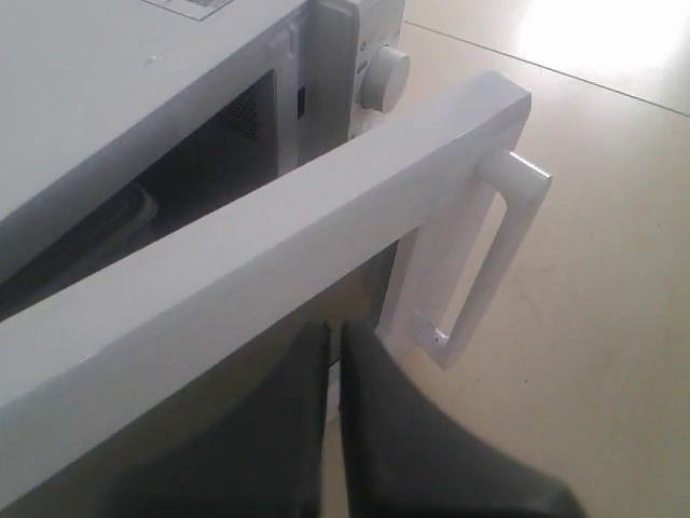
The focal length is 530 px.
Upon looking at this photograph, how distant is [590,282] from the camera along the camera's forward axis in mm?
510

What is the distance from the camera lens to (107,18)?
0.888 feet

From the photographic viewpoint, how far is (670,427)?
42.3cm

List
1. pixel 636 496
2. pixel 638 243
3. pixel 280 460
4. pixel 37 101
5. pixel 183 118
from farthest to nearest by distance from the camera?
pixel 638 243, pixel 636 496, pixel 183 118, pixel 37 101, pixel 280 460

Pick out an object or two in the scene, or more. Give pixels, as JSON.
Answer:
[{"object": "white plastic container", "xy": [113, 221]}]

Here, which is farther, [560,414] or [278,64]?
[560,414]

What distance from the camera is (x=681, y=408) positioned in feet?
1.426

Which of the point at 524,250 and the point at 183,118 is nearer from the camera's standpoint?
the point at 183,118

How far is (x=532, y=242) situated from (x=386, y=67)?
0.881ft

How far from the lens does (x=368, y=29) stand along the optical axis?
1.082 feet

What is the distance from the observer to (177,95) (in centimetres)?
24.1

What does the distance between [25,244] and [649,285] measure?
51.9 centimetres

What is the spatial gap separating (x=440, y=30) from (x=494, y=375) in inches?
21.20

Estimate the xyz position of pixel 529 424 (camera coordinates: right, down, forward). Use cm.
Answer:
(14.5, 14.7, 41.6)

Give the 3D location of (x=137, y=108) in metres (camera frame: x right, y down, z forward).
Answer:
(-0.089, -0.055, 0.231)

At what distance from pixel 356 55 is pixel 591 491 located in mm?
348

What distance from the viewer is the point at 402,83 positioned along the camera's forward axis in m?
0.384

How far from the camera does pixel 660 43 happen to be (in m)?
0.807
